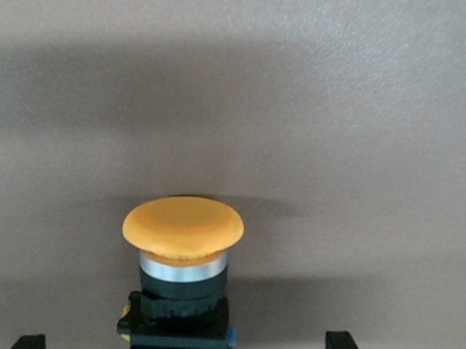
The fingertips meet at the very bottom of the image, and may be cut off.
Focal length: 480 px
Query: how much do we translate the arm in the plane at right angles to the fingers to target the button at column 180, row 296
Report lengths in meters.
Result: left: 0.001; up: 0.021
